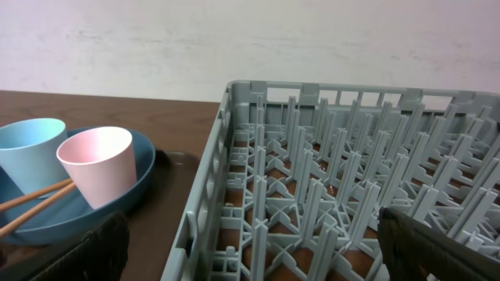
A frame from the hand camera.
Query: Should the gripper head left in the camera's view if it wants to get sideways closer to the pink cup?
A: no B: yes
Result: B
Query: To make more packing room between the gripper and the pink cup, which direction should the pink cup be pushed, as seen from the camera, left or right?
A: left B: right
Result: A
